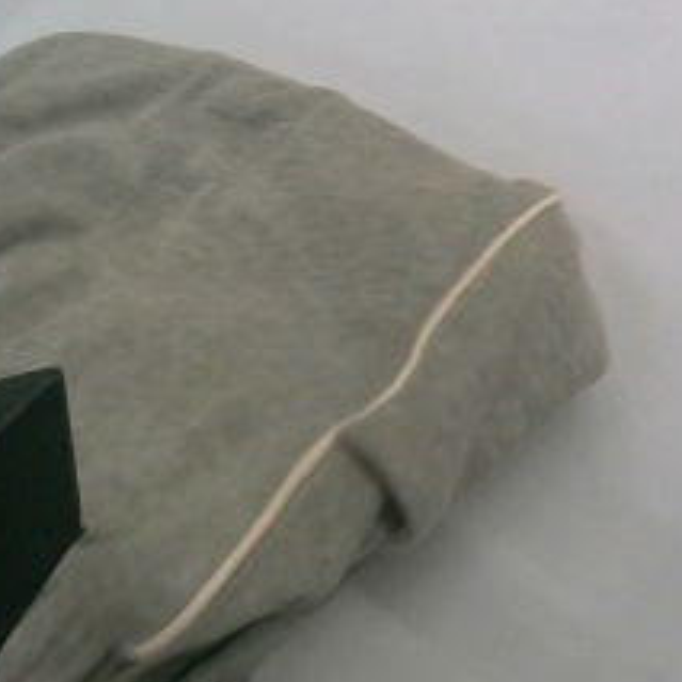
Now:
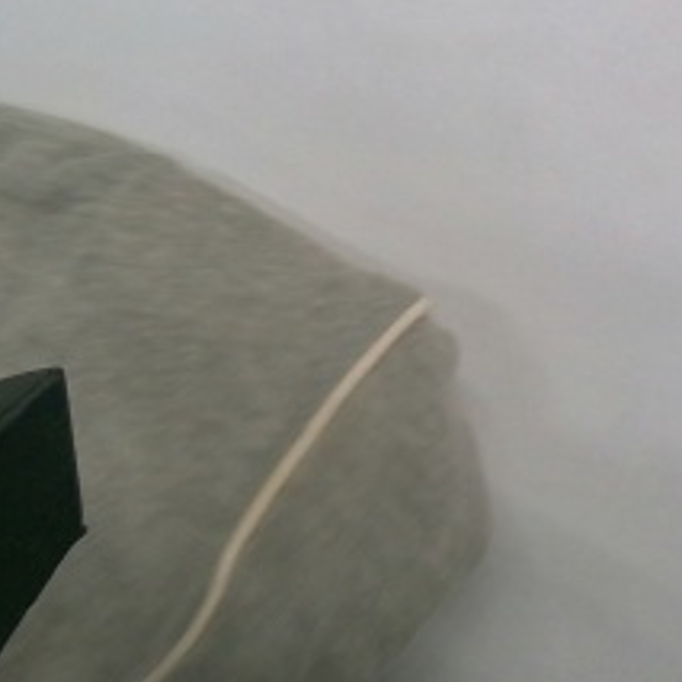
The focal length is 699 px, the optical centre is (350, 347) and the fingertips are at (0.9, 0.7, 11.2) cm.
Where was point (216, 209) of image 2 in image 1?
[386, 133]
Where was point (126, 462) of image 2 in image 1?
[315, 306]
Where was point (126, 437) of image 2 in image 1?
[315, 288]
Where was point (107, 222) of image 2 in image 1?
[302, 135]
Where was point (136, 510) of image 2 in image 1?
[327, 336]
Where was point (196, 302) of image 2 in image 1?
[378, 190]
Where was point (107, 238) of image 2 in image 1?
[303, 146]
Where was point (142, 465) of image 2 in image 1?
[329, 307]
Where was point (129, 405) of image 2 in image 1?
[319, 264]
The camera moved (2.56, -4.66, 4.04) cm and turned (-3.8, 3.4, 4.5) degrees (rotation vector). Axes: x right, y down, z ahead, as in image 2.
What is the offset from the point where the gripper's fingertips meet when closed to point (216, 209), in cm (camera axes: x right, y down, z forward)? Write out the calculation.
Same point in image 1: (386, 133)
Lens distortion: small
With the camera's turn undone = (386, 133) rotated by (3.8, -3.4, -4.5) degrees = (326, 81)
Shift in y = 81 - 209 = -128 px
Pixels from centre = 81 - 347 = -266 px
Depth = (focal length * move down - pixels from centre * move ahead) / shift = (699 * (-4.66) - (-266) * 4.04) / (-128) = (-3257.34 - (-1074.64)) / (-128) = -2182.7 / (-128) = 17.1 cm
Right of the camera = (x - centre x) * depth / focal length = (216 - 350) * 17.1 / 699 = -3.3 cm
Down from the camera = (y - centre y) * depth / focal length = (209 - 347) * 17.1 / 699 = -3.4 cm
Offset = (right, down, depth) - fingertips = (-3.3, -3.4, 17.1) - (0.9, 0.7, 11.2) = (-4.2, -4.1, 5.9) cm
Would the fingertips close on that exact spot? no
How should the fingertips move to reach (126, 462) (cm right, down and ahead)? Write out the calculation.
Same point in image 1: (315, 306)
Lens distortion: small
With the camera's turn undone = (315, 306) rotated by (3.8, -3.4, -4.5) degrees = (268, 264)
Shift in y = 264 - 462 = -198 px
Pixels from centre = 264 - 347 = -83 px
Depth = (focal length * move down - pixels from centre * move ahead) / shift = (699 * (-4.66) - (-83) * 4.04) / (-198) = (-3257.34 - (-335.32)) / (-198) = -2922.02 / (-198) = 14.8 cm
Right of the camera = (x - centre x) * depth / focal length = (126 - 350) * 14.8 / 699 = -4.7 cm
Down from the camera = (y - centre y) * depth / focal length = (462 - 347) * 14.8 / 699 = 2.4 cm
Offset = (right, down, depth) - fingertips = (-4.7, 2.4, 14.8) - (0.9, 0.7, 11.2) = (-5.6, 1.7, 3.6) cm
Would the fingertips close on that exact spot? no
